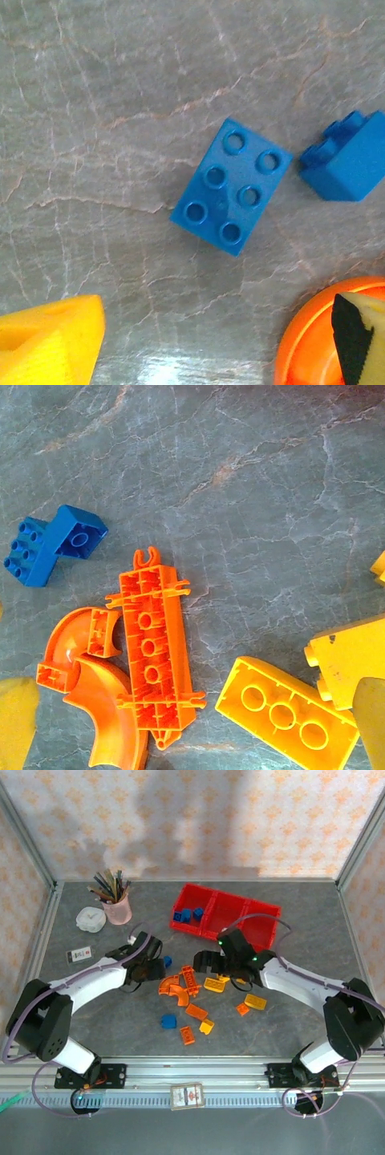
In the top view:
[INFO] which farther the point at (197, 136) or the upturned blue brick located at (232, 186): the point at (197, 136)
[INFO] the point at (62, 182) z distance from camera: 14.5 cm
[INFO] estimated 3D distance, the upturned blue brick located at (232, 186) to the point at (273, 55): 7.0 cm
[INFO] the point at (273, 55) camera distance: 14.7 cm
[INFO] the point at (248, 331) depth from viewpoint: 14.5 cm
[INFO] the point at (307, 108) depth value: 14.7 cm
